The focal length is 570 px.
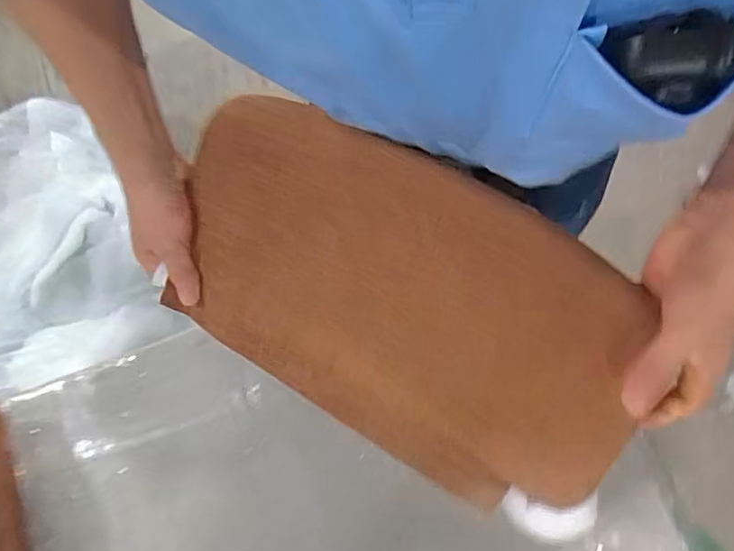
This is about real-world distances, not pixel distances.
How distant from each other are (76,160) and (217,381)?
80.2 cm

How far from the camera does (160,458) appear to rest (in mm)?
599

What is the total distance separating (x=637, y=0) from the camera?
244 millimetres

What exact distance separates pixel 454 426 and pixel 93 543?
395 mm

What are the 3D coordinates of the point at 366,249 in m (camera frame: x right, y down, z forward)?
(0.000, -0.021, 0.471)

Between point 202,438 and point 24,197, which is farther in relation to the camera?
point 24,197

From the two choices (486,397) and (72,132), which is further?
(72,132)

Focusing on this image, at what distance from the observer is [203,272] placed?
55.8 centimetres

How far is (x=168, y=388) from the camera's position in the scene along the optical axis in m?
0.630

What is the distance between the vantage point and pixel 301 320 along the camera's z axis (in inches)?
20.37

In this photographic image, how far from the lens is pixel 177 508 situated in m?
0.577

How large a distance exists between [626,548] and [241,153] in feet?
1.708

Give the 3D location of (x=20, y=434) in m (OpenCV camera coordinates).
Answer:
(-0.374, 0.173, 0.632)

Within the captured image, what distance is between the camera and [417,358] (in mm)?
457

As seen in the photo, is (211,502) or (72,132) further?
(72,132)

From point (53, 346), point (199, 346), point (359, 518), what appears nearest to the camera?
point (359, 518)

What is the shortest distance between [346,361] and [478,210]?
17.5 cm

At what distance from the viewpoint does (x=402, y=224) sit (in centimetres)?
45.3

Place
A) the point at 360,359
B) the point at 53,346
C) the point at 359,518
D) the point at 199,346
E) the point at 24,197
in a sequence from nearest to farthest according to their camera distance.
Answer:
the point at 360,359 → the point at 359,518 → the point at 199,346 → the point at 53,346 → the point at 24,197

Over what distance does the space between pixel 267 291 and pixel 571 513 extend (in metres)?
0.318

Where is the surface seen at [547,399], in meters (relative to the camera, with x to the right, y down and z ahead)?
(0.136, 0.094, 0.416)

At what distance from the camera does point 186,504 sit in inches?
22.78

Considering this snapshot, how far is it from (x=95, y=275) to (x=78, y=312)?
0.073 metres
